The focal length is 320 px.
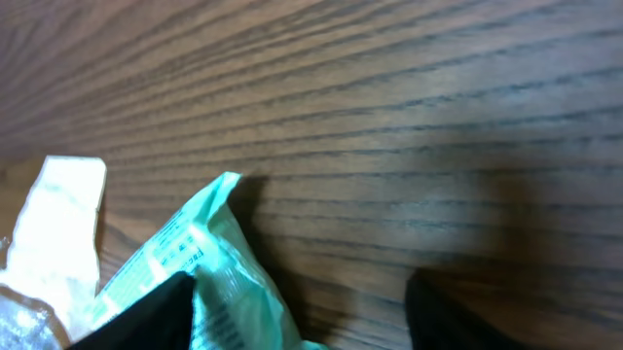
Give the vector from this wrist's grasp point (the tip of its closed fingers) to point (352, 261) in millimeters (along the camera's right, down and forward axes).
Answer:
(15, -5, 12)

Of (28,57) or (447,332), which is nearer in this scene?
(447,332)

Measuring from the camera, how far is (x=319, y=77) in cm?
11.3

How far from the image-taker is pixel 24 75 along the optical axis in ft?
0.721

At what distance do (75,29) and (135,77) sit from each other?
2.76 inches

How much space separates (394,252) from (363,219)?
0.014 meters

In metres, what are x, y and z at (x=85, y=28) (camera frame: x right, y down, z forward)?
(-0.132, -0.086, 0.184)

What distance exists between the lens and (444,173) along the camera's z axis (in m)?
0.094

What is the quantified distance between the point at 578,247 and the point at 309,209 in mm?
77

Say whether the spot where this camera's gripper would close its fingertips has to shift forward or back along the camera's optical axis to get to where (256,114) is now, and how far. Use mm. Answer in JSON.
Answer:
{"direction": "forward", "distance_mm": 31}

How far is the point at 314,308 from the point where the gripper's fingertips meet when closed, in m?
0.023

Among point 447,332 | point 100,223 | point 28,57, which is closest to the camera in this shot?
point 447,332

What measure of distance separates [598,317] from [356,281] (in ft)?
0.204

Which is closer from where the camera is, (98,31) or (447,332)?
(447,332)

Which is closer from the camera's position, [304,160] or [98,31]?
[304,160]

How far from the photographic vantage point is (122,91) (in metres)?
0.167

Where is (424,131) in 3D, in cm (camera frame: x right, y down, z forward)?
(3.6, -1.3, 9.6)

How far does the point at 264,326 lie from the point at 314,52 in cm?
9.3

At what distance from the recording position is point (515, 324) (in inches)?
3.35

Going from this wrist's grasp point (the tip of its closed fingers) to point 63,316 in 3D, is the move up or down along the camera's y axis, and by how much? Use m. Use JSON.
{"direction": "down", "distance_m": 0.043}

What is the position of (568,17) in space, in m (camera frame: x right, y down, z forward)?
(0.067, -0.040, 0.080)

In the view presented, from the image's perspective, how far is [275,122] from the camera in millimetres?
121

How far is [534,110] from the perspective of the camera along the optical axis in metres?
0.083

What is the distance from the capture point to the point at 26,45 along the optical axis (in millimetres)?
219

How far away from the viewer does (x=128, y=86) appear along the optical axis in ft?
0.539

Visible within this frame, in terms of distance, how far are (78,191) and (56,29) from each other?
0.112 m

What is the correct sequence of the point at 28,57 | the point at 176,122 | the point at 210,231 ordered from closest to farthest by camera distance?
the point at 210,231
the point at 176,122
the point at 28,57
